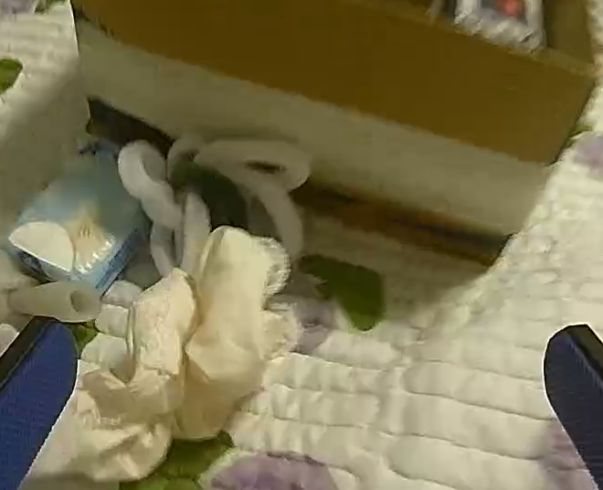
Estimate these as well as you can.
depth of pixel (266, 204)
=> 0.224 m
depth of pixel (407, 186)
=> 0.223 m
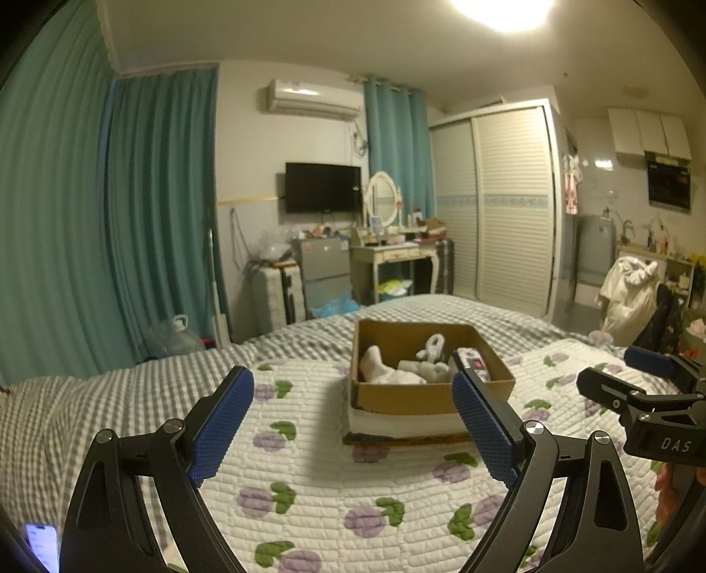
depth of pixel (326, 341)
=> 0.574 m
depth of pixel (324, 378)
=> 0.466 m
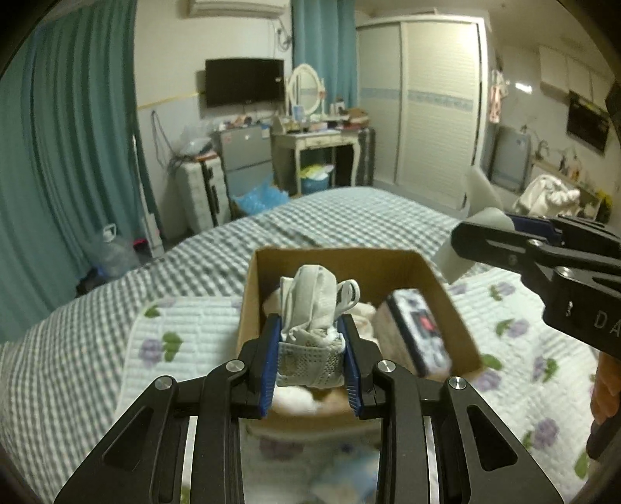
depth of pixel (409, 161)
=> 2.151 m
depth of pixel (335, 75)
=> 1.950 m
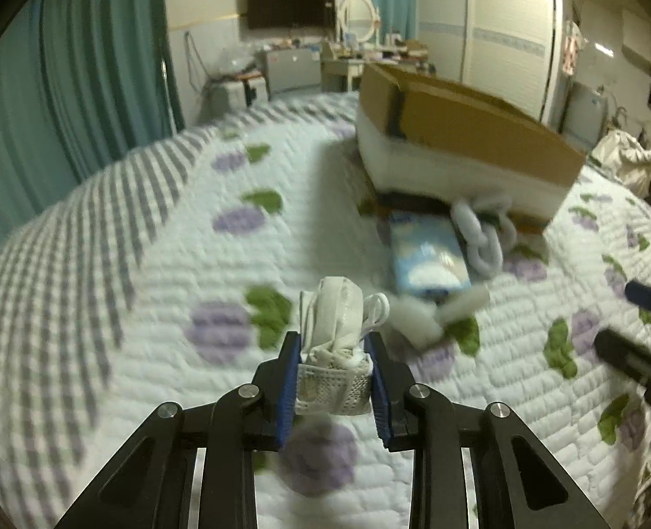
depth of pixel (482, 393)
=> 0.129 m
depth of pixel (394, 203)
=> 0.210 m
